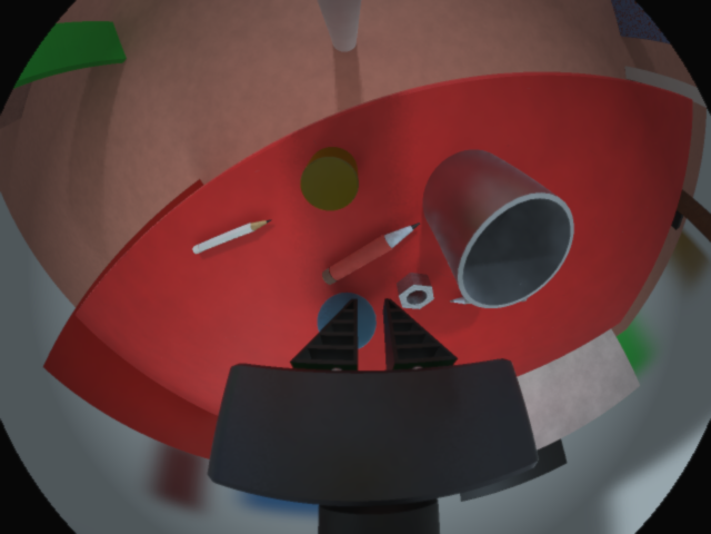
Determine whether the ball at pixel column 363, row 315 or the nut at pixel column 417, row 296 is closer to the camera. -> The ball.
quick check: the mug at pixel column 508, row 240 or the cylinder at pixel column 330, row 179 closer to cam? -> The cylinder.
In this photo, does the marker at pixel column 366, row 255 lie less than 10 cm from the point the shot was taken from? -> Nope.
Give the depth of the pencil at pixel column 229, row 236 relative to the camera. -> 18.4 cm.
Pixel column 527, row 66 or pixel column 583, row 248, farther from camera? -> Pixel column 527, row 66.
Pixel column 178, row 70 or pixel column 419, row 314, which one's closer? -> Pixel column 419, row 314.
